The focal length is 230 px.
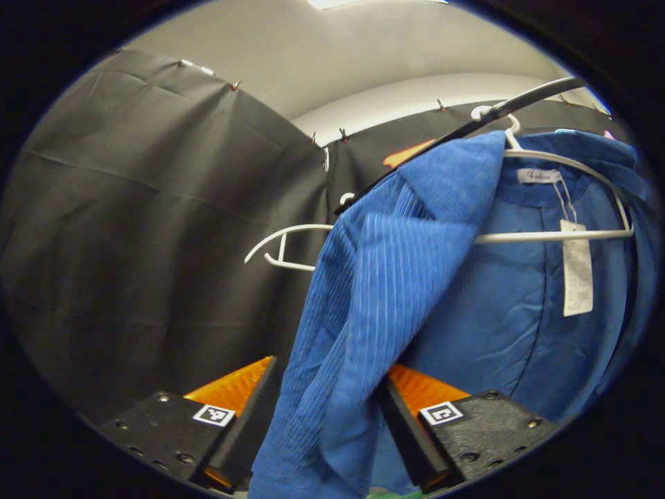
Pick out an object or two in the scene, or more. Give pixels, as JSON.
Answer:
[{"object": "rail", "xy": [507, 107]}, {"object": "white hanger", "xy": [548, 235]}]

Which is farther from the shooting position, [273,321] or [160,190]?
[273,321]

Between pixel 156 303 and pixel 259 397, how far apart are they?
0.499m

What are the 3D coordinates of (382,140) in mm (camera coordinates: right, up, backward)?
(231, 562, -878)

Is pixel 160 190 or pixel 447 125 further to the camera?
pixel 447 125

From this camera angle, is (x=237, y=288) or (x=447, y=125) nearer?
(x=237, y=288)

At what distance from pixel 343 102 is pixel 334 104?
130 millimetres

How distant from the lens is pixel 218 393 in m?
0.071

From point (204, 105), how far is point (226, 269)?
2.134 ft

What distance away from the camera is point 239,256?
2.024 feet

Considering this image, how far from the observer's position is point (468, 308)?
4.89 inches

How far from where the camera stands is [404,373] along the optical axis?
9.8cm

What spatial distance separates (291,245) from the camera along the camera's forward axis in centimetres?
77.8

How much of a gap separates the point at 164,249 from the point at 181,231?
7.4 centimetres

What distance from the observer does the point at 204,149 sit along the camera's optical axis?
1.742 feet

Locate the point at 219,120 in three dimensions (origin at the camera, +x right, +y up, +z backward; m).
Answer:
(-0.387, 0.512, -0.570)

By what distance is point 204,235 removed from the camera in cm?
52.8

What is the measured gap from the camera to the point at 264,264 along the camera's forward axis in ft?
2.254
